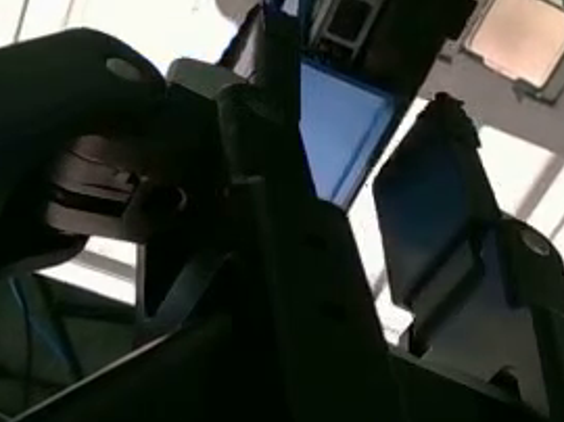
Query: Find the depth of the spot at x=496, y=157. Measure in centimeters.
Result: 34.0 centimeters.
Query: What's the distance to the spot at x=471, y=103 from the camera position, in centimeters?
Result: 31.7 centimeters.
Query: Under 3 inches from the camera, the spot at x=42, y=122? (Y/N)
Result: N.
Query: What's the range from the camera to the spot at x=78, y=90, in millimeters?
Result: 101 millimeters.
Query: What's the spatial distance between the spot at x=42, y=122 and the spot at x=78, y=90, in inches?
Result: 0.3 inches.
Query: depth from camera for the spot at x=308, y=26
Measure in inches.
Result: 6.1 inches.
